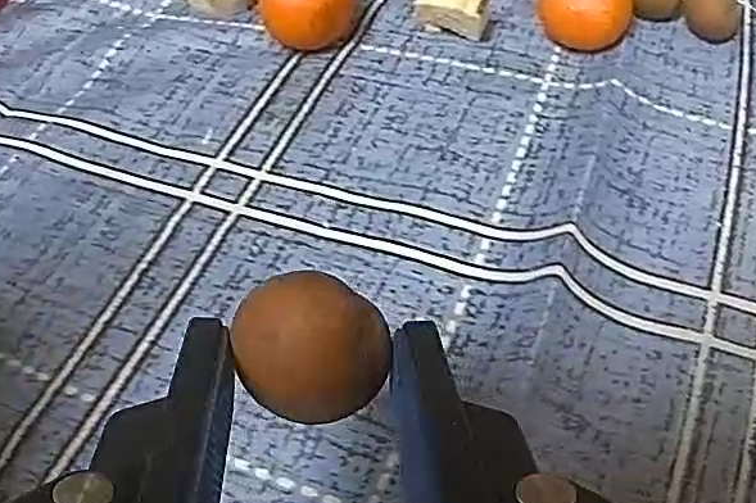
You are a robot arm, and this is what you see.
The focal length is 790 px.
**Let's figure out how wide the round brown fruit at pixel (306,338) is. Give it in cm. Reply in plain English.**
Close to 2.4 centimeters.

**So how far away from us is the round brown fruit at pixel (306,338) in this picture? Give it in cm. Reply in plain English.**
The round brown fruit at pixel (306,338) sits about 10.6 centimeters away.

